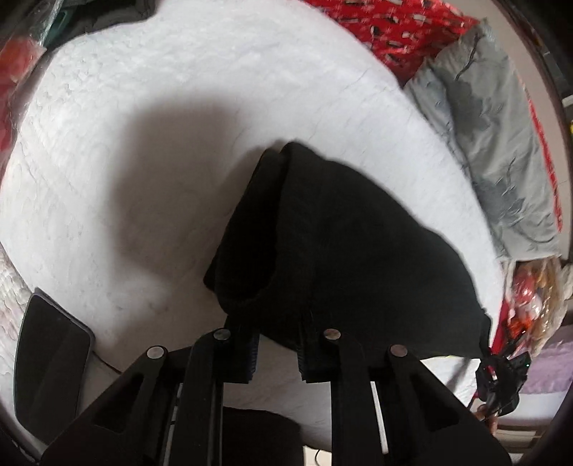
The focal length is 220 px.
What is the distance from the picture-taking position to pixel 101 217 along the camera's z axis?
0.107 metres

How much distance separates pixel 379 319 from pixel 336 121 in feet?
0.607

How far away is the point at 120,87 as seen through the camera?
0.111 meters

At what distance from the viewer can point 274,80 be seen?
0.533 feet

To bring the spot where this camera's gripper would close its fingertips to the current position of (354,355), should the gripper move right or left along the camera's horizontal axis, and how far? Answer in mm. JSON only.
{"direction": "right", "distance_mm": 27}

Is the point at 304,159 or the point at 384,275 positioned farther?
the point at 384,275

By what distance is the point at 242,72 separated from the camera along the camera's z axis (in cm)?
15.2

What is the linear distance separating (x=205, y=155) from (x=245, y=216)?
0.049 m

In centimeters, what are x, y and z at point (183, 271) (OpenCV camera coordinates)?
(-5.6, 2.2, 12.4)

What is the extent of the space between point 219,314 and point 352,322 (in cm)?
10.4

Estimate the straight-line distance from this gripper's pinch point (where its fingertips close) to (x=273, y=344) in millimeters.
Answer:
38

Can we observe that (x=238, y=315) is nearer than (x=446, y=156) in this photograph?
Yes

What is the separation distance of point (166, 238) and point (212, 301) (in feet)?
0.156

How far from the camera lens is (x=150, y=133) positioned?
0.117m

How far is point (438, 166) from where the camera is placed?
264 millimetres

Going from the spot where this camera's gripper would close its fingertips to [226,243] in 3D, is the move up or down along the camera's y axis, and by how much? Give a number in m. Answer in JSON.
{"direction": "up", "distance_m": 0.030}

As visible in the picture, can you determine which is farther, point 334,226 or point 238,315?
point 334,226

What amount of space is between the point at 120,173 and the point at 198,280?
0.281 feet

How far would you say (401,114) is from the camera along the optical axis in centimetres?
24.6

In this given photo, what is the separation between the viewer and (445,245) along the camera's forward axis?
0.217 meters

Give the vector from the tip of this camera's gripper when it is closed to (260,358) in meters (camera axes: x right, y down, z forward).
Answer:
(-0.010, 0.048, 0.002)

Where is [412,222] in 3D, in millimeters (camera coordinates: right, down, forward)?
(138, -14, 195)

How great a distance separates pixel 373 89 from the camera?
23.1 centimetres

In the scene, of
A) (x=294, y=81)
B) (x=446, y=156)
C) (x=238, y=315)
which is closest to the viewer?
(x=238, y=315)

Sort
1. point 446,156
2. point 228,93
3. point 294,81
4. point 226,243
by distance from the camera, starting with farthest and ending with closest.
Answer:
point 446,156 > point 294,81 > point 228,93 > point 226,243

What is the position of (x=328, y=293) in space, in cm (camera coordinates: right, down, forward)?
(3.8, 4.3, 15.7)

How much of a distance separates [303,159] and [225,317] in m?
0.115
